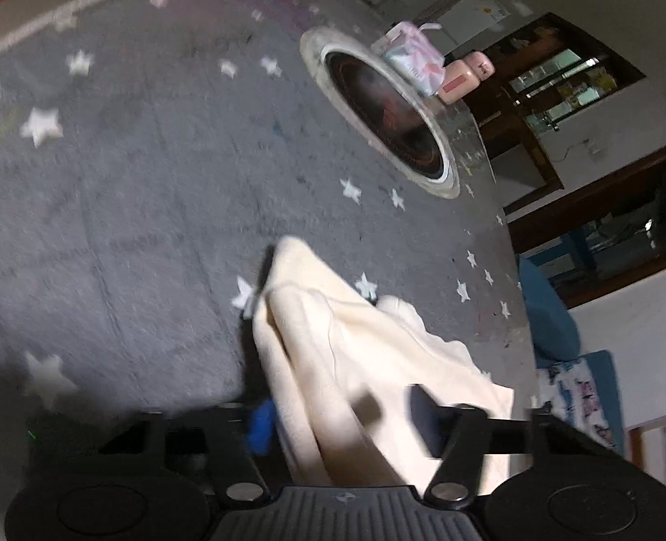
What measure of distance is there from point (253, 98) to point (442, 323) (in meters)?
0.25

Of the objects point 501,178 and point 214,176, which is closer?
point 214,176

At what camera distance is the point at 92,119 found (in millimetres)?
153

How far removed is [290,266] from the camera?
18.6 cm

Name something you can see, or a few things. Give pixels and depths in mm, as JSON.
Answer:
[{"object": "grey star-print tabletop", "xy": [123, 220], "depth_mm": 149}, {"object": "round dark inset burner", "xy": [387, 115], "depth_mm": 444}, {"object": "cream cloth", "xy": [373, 360], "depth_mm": 192}, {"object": "pink bottle", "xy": [467, 70], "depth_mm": 648}]

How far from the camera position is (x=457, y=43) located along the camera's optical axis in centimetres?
349.8

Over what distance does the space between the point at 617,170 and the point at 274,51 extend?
258.5 cm

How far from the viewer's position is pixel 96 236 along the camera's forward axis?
0.14 meters

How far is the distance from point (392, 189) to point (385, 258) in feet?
0.31

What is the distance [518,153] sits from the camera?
2656mm

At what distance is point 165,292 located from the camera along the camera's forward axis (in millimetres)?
151

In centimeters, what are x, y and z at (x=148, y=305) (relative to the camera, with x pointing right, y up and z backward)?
(-8.3, -1.4, -14.3)

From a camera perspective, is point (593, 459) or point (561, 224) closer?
point (593, 459)

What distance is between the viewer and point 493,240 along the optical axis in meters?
0.52

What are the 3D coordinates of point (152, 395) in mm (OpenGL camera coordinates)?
(-77, -50, -127)

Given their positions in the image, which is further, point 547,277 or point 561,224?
point 547,277

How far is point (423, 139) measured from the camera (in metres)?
0.50

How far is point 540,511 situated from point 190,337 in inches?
5.86
